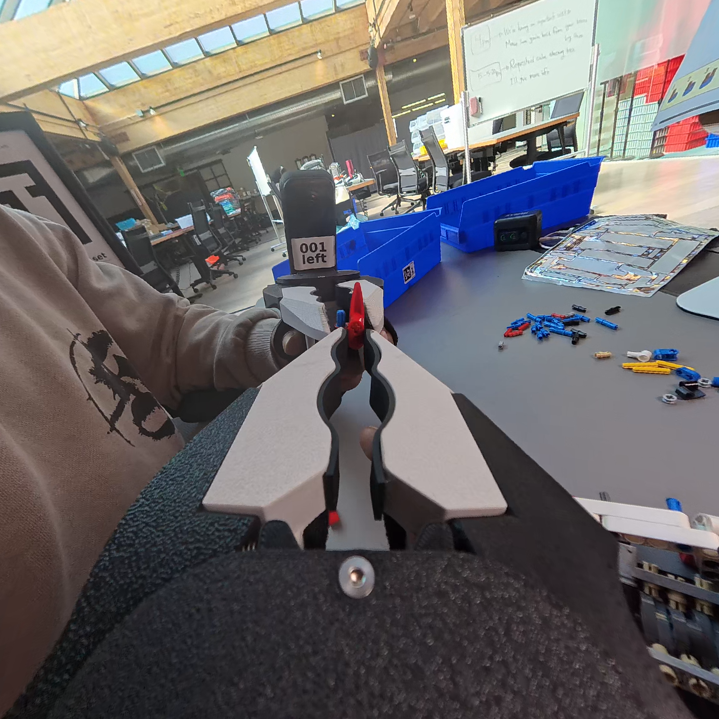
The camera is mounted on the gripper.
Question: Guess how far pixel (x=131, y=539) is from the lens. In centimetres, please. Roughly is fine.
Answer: 6 centimetres

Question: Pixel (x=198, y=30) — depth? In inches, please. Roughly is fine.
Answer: 156 inches

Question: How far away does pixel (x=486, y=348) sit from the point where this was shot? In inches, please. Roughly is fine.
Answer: 14 inches

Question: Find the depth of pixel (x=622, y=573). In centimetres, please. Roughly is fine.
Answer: 14 centimetres

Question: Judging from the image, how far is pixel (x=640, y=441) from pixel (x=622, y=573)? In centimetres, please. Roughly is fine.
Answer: 12 centimetres

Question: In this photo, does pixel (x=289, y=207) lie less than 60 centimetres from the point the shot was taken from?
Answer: Yes

